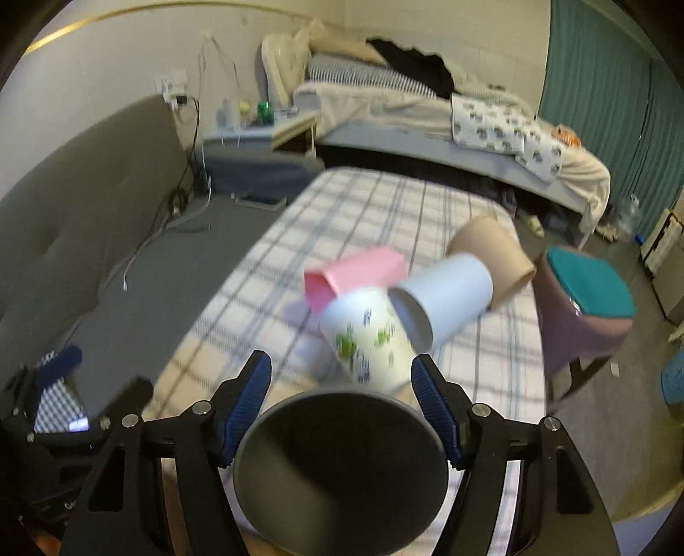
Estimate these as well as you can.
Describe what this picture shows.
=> A robot gripper is over a cloth-covered table with several cups lying on it, in a room with a sofa, a bed and a stool.
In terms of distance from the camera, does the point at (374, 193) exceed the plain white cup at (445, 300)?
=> yes
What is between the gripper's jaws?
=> A dark, round object that looks like a cup or bowl is between the jaws.
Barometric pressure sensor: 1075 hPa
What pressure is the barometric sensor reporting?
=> 1075 hPa
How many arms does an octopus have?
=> Eight
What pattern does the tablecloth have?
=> A checked pattern
